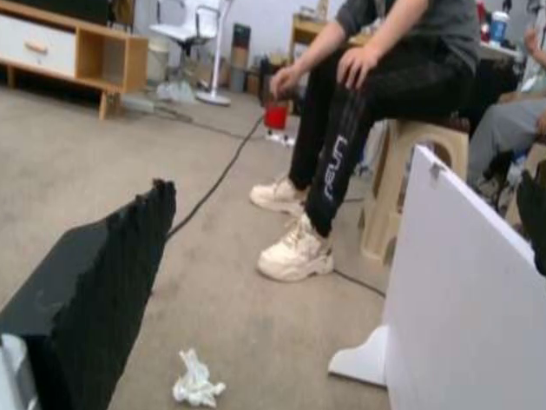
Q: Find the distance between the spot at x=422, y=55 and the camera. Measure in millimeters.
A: It's roughly 1412 mm from the lens.
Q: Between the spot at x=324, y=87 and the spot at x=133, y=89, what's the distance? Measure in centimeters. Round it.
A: Approximately 141 cm.
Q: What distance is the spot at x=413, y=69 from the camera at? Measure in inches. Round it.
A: I'd estimate 55 in.
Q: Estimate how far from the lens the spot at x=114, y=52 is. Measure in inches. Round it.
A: Looks like 104 in.
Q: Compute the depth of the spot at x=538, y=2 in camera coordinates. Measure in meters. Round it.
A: It's 4.72 m away.
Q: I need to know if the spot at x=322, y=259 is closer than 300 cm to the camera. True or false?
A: true
